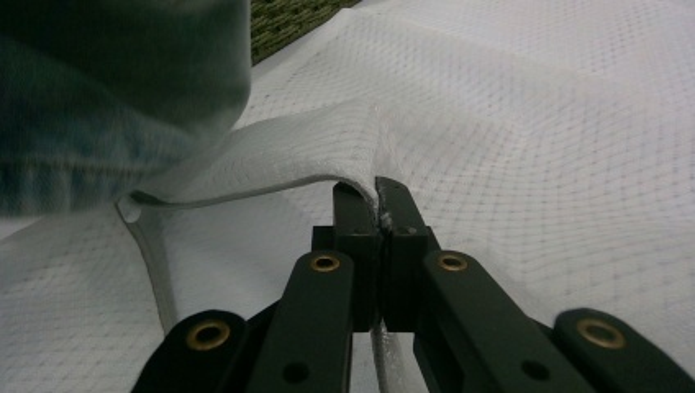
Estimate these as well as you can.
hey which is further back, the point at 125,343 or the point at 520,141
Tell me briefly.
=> My answer is the point at 520,141.
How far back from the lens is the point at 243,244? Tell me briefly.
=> It's about 177 millimeters away.
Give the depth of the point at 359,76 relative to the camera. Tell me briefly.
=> I'd say 253 millimeters.
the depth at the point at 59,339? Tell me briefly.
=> I'd say 171 millimeters.
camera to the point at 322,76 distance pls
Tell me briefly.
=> 260 millimeters.
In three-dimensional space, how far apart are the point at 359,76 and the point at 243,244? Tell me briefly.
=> Roughly 147 millimeters.
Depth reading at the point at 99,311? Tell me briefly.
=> About 175 millimeters from the camera.
